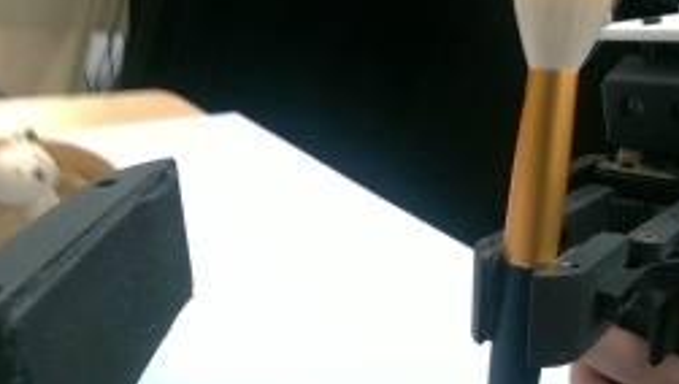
depth from camera for point (564,117)

128 mm

Under 100 mm from the camera, point (509,320)?

No

What distance is point (434,371) from the camera at?

392 mm

In this picture, how far from the camera is point (404,187)?

1260 mm

Does point (325,79) lie farther from the camera than point (623,204)?

Yes

